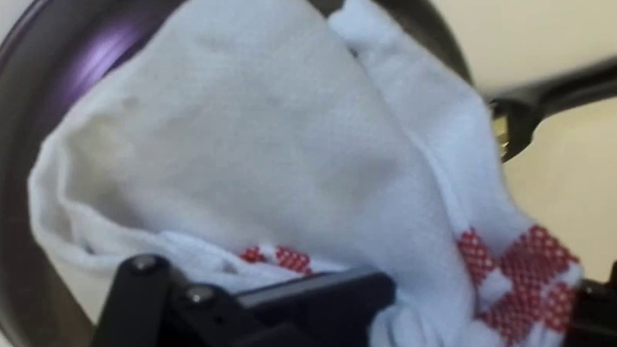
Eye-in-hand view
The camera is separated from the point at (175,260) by 137 mm.
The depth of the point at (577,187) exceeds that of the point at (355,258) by 345 mm.
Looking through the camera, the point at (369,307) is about 135 mm away.
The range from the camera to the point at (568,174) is 477 mm.
